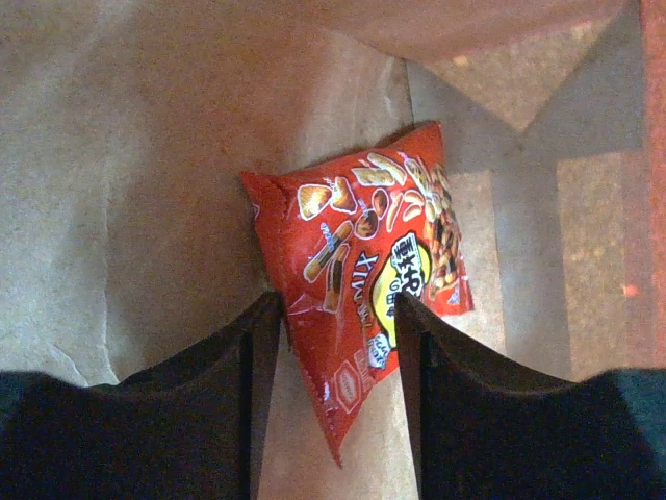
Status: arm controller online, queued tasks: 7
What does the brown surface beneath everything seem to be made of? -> It looks like brown paper or cardboard.
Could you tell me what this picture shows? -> A red snack packet printed with pictures of nuts and crackers lies on a brown, papery surface, with two dark gripper fingers reaching in from the bottom edge.
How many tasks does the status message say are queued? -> The status message says 7 tasks are queued.
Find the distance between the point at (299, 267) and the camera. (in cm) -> 14 cm.
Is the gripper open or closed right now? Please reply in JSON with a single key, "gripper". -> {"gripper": "open"}
